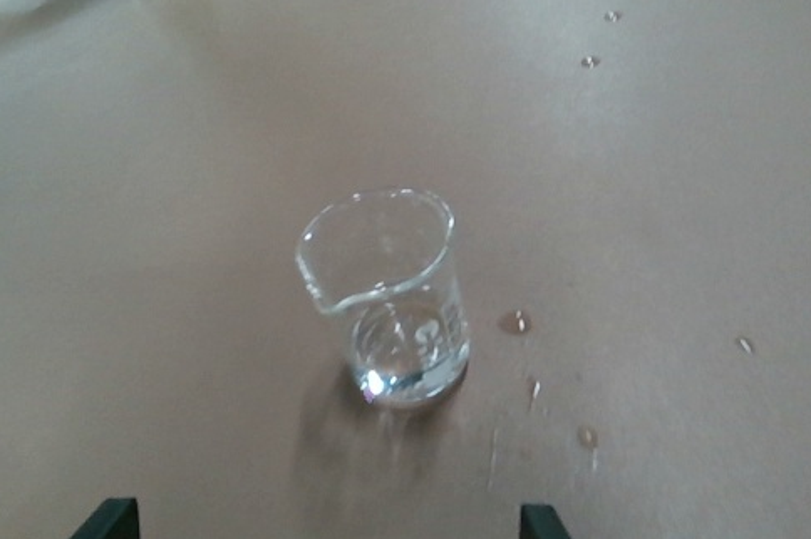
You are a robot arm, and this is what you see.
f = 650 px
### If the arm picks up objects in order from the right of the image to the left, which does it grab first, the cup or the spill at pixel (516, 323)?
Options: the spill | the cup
the spill

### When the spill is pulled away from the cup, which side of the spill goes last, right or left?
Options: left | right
left

